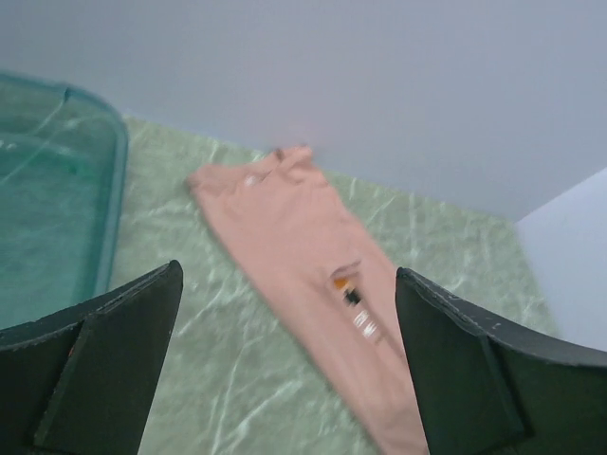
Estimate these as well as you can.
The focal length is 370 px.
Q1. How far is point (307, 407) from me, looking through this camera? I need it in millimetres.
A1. Approx. 470 millimetres.

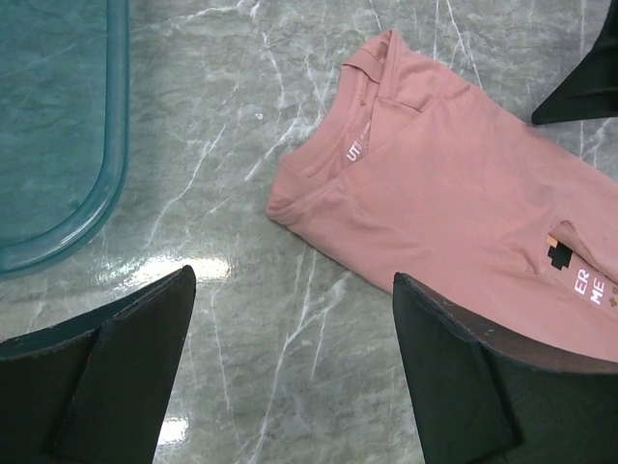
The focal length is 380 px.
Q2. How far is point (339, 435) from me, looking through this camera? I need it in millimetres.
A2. Approx. 320 millimetres.

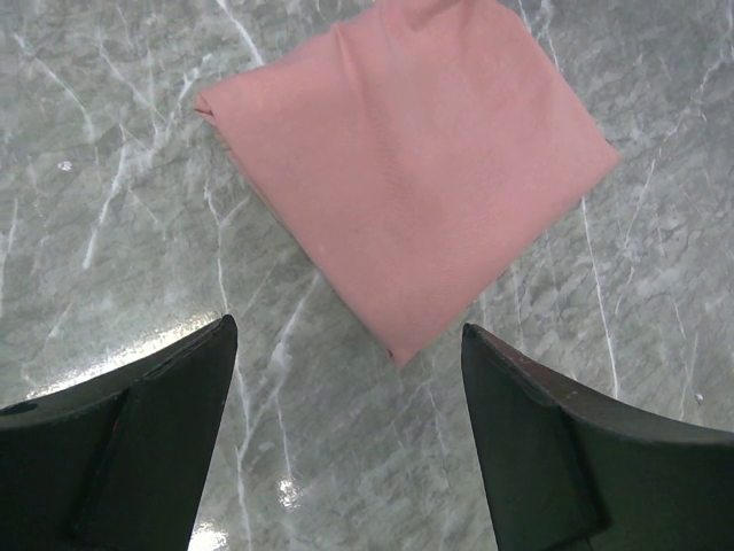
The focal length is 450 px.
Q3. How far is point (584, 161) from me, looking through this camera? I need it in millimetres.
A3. Approx. 365 millimetres.

